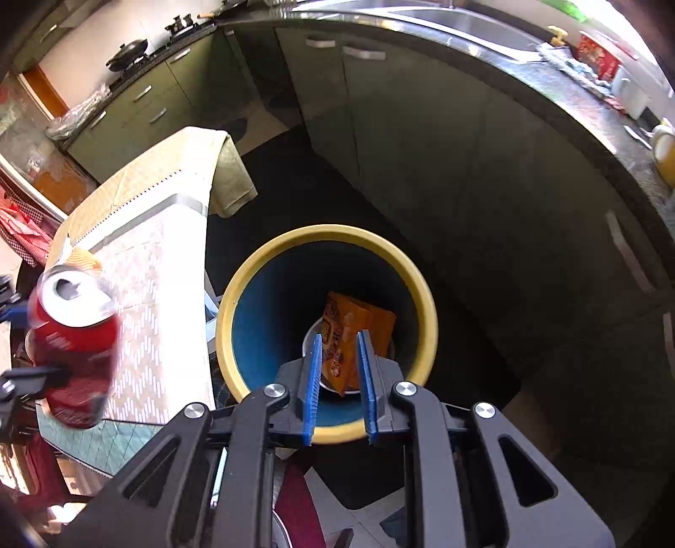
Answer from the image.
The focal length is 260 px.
Looking through the camera, point (284, 191) is about 46.4 inches away.
Measured from the camera, the farther of point (291, 148) and point (119, 370) is point (291, 148).
Point (384, 197) has a depth from the camera of 34.3 inches.
Along the camera's viewing axis, point (236, 215) is 46.7 inches out.
Ranking point (227, 226) and point (301, 261) by depth, the farther comes out as point (227, 226).
distance from point (284, 191) to point (236, 215) is roughly 10.4 inches
A straight line from point (291, 148) to point (227, 226) would be 21.9 inches long.
